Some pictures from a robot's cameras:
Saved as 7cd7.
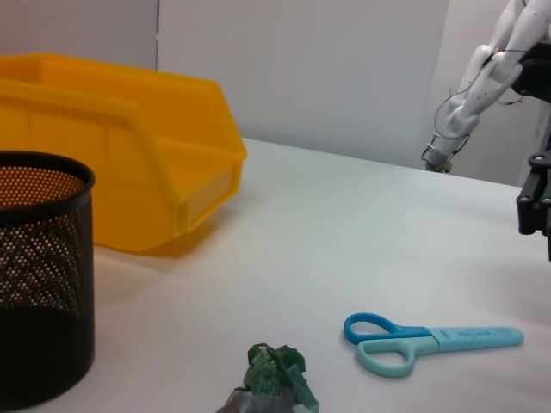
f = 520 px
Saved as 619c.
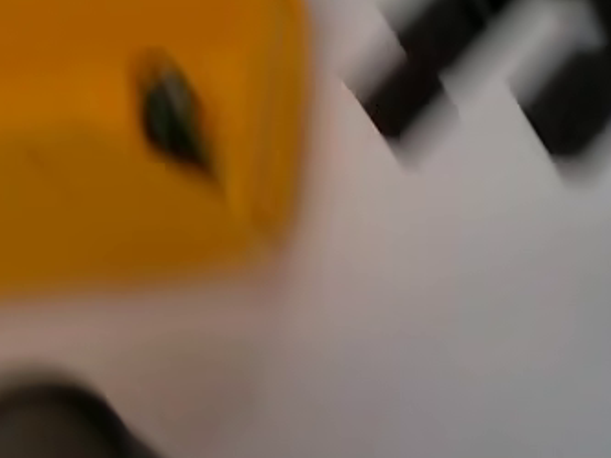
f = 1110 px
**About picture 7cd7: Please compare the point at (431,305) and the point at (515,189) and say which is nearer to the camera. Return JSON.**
{"value": "point at (431,305)"}

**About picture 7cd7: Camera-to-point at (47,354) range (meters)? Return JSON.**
{"value_m": 0.249}

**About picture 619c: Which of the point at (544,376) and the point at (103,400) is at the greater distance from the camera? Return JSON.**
{"value": "point at (544,376)"}

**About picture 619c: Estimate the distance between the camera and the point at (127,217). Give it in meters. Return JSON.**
{"value_m": 0.403}

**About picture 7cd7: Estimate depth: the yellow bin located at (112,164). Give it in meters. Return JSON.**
{"value_m": 0.368}

